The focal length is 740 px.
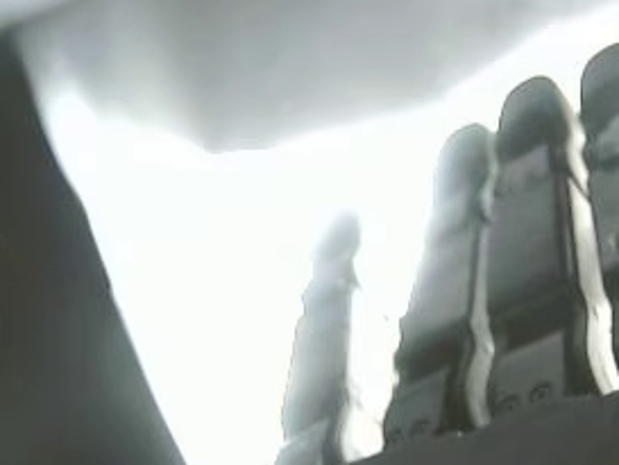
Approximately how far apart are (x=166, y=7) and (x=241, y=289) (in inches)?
7.45

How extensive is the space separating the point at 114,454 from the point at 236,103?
33.8 cm

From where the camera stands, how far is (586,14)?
311 mm

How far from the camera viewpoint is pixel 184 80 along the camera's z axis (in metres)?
0.50

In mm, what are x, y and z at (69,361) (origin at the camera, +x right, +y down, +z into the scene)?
(-205, 112, 663)

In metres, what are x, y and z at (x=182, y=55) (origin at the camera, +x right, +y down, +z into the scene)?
(-0.078, -0.110, 0.497)

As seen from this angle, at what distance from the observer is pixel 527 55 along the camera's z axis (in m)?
0.34

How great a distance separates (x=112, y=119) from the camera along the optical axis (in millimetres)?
568

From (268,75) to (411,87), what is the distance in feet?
0.34

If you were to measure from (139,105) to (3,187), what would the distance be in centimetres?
20.1

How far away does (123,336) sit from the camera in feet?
2.09

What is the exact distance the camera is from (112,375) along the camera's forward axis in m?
0.65

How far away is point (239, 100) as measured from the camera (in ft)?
1.58

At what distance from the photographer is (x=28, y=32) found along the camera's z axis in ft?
1.93

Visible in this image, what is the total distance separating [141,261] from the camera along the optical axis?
23.74 inches

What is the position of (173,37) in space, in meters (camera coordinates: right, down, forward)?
(-0.083, -0.120, 0.494)
